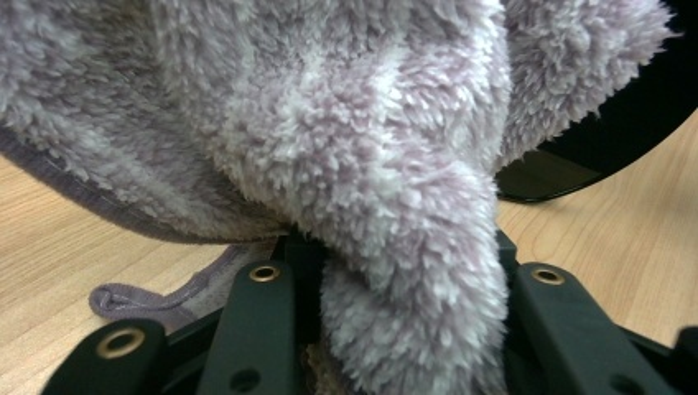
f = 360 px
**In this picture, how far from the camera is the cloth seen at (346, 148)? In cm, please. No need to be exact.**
6

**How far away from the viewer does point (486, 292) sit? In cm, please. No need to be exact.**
6

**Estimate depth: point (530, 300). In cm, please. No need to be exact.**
6

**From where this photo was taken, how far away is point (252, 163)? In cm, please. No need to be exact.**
7

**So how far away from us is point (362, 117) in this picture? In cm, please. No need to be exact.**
6

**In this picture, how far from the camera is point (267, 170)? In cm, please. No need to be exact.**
7

